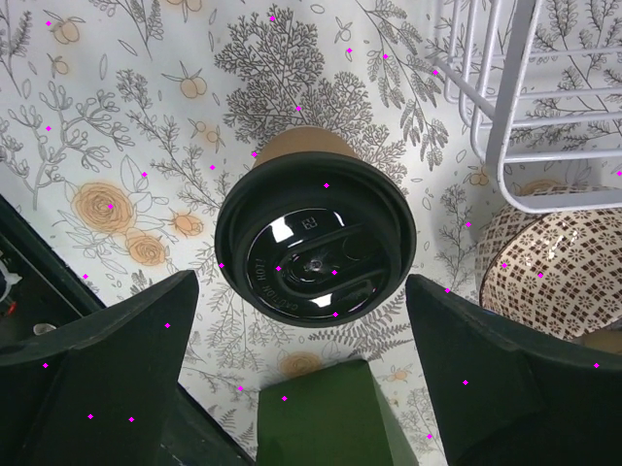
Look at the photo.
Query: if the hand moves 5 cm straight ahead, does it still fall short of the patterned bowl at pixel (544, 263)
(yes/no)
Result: Yes
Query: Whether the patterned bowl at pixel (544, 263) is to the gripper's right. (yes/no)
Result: Yes
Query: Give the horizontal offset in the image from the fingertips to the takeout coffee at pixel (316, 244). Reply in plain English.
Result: 0.6 cm to the right to line up with the takeout coffee at pixel (316, 244).
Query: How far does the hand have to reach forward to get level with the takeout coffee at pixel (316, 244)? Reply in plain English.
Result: Approx. 1.4 cm.
